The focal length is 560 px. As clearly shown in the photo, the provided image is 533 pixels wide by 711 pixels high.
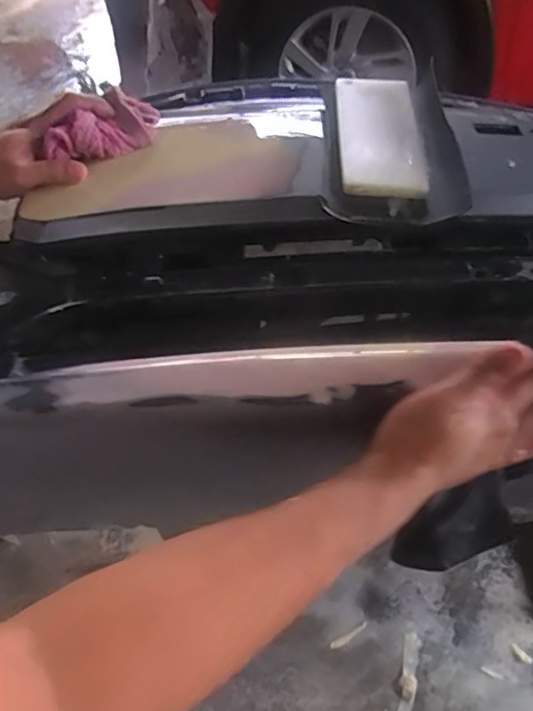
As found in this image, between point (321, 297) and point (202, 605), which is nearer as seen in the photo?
point (202, 605)

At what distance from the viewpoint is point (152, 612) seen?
0.281 meters

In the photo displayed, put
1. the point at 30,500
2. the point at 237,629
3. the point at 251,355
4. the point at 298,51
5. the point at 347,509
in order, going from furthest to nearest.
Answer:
the point at 298,51 → the point at 30,500 → the point at 251,355 → the point at 347,509 → the point at 237,629

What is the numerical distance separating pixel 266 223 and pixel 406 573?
941mm

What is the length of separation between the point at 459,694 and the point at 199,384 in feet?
3.286

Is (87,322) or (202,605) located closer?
(202,605)

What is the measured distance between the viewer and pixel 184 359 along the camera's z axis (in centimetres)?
39.4

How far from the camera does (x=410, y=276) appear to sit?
455 millimetres

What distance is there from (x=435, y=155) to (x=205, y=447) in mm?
340

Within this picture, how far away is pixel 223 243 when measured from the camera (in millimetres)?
518

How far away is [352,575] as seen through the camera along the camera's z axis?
3.892 ft

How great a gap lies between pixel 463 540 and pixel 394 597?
82.3cm

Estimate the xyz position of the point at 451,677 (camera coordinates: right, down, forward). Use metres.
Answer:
(0.357, 0.621, 1.071)

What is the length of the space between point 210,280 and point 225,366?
107 mm

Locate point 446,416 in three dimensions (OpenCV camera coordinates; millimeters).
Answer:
(109, 37, 337)

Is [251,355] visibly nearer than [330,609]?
Yes

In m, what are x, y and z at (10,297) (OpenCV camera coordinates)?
(-0.219, -0.050, 0.476)

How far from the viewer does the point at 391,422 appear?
365 millimetres

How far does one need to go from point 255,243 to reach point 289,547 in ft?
0.962

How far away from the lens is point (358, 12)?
1806 millimetres

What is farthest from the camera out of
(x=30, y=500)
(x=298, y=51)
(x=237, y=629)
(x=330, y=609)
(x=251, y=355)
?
(x=298, y=51)

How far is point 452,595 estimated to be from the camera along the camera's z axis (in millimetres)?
1165

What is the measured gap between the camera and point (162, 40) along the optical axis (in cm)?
213.4
